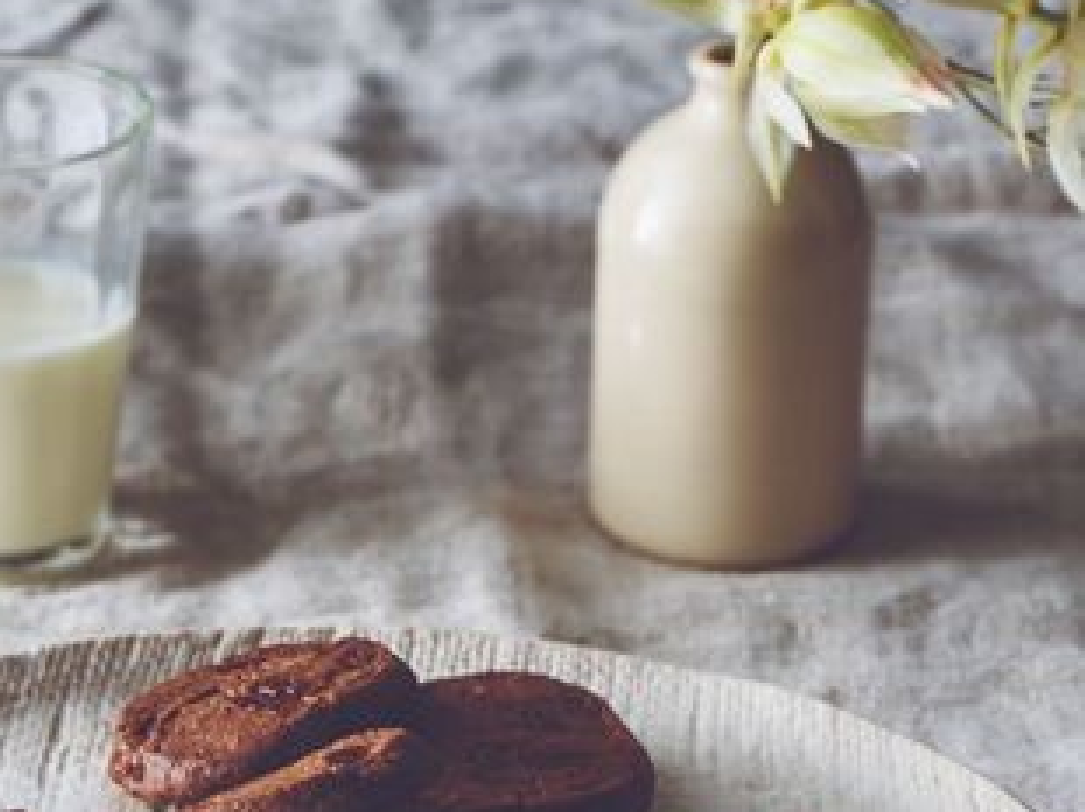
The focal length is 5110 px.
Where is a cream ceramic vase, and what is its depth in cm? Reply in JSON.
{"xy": [726, 341], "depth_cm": 98.5}
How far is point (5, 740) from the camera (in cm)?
84.5
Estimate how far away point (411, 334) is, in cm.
112.6
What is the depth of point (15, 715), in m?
0.85
